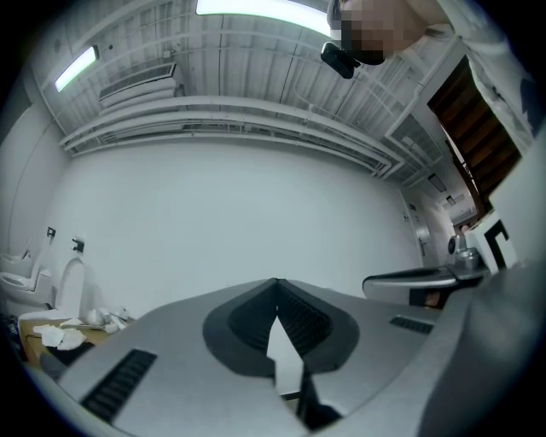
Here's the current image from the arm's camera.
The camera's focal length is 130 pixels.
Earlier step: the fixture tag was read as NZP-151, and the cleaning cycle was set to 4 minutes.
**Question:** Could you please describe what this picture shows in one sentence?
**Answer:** A wide, fisheye view from a gripper looks across a room with a plain pale wall, exposed pipes and bright lights overhead, white toilet fixtures at the left, and a partly visible person with a blurred face at the top right.

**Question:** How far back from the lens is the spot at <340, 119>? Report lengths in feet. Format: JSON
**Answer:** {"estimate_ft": 4.0}

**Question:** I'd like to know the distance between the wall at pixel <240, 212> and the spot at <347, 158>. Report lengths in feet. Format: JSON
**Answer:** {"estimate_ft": 5.1}

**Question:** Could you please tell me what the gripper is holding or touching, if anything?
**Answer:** The gripper does not appear to be holding anything.

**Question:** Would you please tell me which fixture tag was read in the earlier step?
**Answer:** NZP-151

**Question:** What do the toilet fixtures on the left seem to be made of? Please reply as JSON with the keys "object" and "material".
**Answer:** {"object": "toilet fixtures", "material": "ceramic"}

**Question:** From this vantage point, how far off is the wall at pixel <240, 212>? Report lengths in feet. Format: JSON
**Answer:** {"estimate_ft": 3.3}

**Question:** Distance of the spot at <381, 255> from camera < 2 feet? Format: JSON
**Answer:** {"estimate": false}

